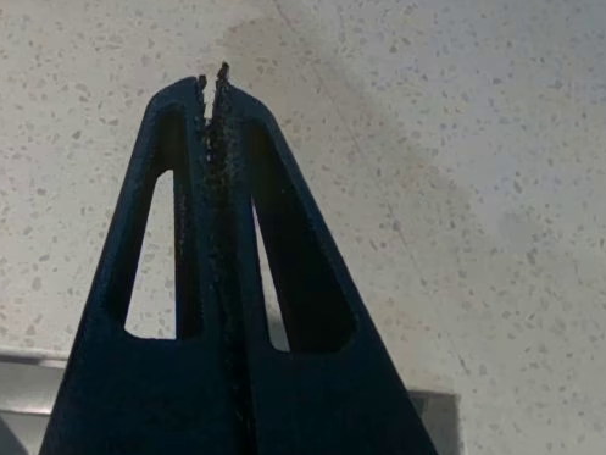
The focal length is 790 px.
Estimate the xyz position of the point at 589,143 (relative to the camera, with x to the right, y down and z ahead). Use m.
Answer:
(0.124, -0.039, 0.383)

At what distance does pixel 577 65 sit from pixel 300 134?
0.138m

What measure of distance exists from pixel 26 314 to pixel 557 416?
0.216 m

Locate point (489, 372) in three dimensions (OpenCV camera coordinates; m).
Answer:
(0.072, 0.057, 0.346)

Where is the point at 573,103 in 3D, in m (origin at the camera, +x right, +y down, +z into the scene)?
(0.120, -0.058, 0.387)

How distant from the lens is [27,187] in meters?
0.315

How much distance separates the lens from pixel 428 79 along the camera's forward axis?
37.3cm

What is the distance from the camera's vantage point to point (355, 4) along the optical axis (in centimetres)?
37.4

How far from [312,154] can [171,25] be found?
8.7cm

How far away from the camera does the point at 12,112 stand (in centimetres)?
32.1

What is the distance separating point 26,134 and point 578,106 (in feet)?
0.820

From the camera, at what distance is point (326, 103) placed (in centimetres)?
35.8

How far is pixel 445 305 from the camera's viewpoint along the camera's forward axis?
34.8 cm

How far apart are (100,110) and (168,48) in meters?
0.044

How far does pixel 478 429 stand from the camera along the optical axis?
0.339 metres

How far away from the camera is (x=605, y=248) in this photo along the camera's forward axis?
37.2cm

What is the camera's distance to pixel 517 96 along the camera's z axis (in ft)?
1.250

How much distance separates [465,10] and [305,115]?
98mm
